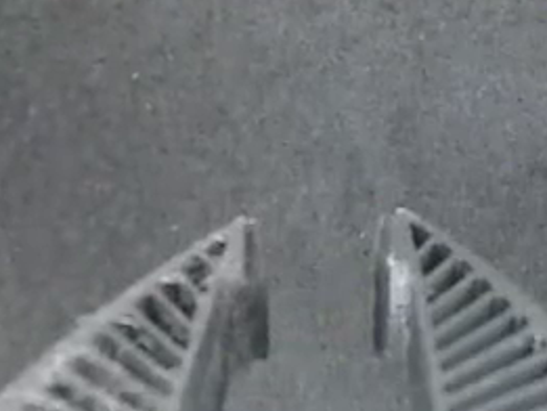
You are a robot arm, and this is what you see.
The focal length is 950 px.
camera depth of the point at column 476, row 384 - 10.4 cm
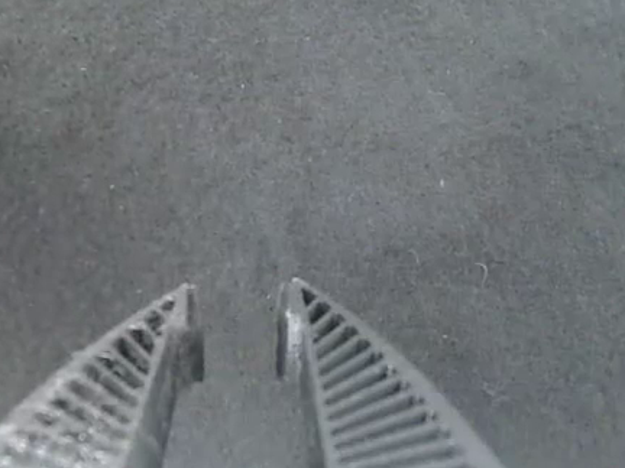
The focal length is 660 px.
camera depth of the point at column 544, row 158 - 19.1 cm
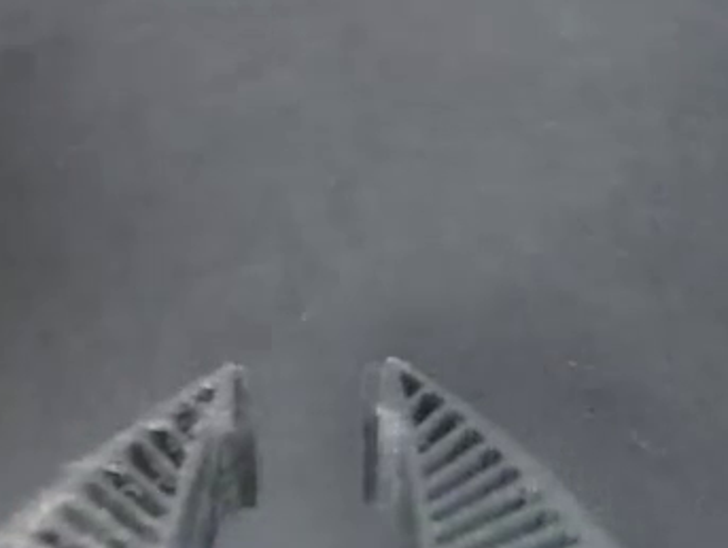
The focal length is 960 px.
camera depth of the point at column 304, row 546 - 15.7 cm
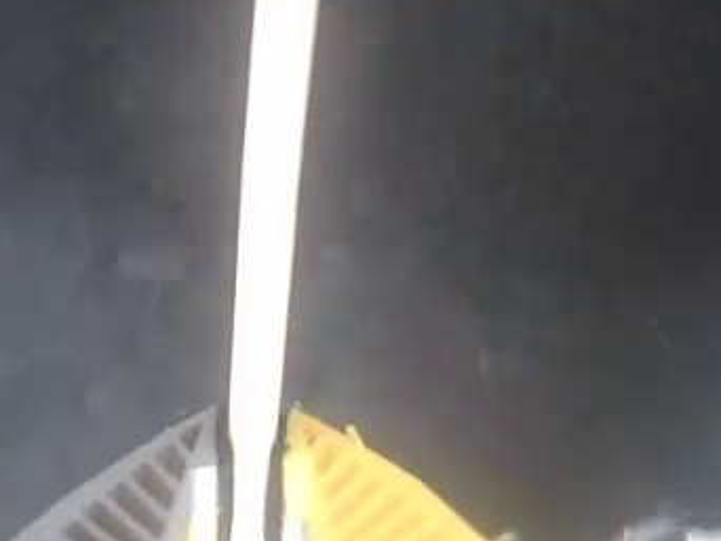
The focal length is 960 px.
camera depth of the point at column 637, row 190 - 14.8 cm
